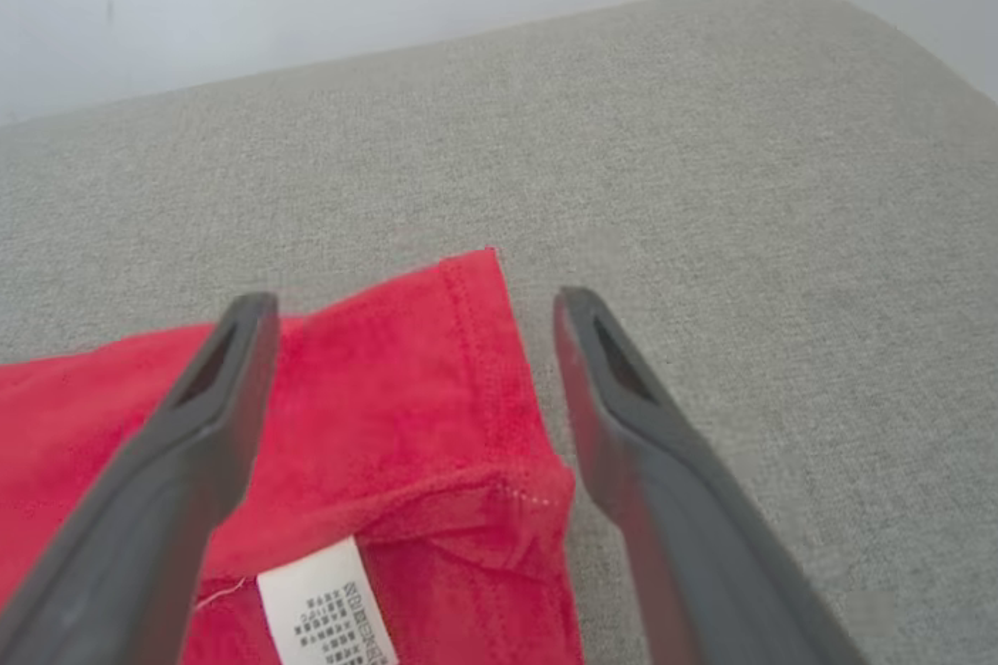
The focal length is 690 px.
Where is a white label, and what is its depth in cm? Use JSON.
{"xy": [322, 613], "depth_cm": 17.2}
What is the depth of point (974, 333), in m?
0.221
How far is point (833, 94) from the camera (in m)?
0.322
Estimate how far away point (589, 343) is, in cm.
9.6
